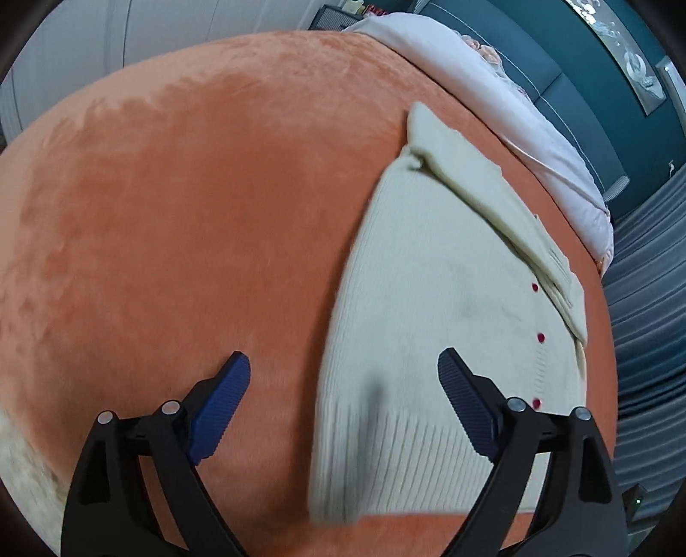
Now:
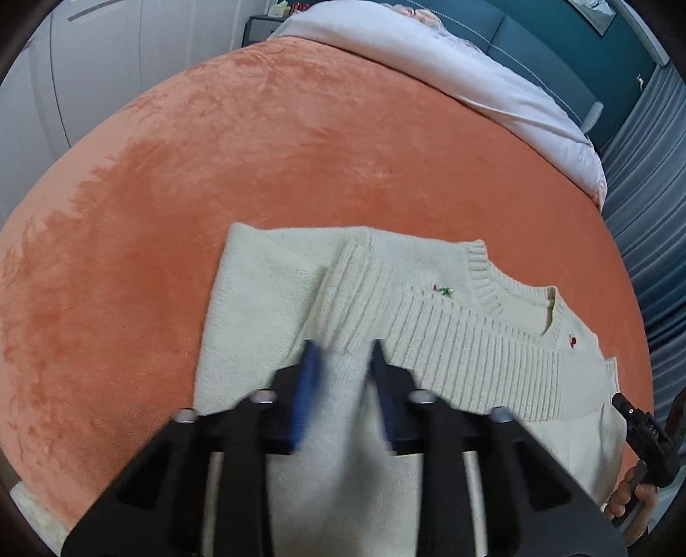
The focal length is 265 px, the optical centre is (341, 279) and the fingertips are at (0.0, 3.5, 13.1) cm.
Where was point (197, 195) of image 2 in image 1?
[293, 136]
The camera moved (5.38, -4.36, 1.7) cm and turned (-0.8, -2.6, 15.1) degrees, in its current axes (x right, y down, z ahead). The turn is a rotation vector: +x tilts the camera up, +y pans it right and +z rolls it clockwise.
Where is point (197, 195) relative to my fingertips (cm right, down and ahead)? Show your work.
In image 1: (293, 136)
Lens distortion: too large to triangulate
Depth by eye ≈ 18.5 cm
Right of the camera ≈ -11.7 cm
Down from the camera ≈ -6.9 cm
From the fingertips = (right, down, depth) - fingertips = (-11.7, -6.9, 18.5) - (0.0, 3.5, 13.1) = (-11.7, -10.4, 5.4) cm
Between the fingers? no
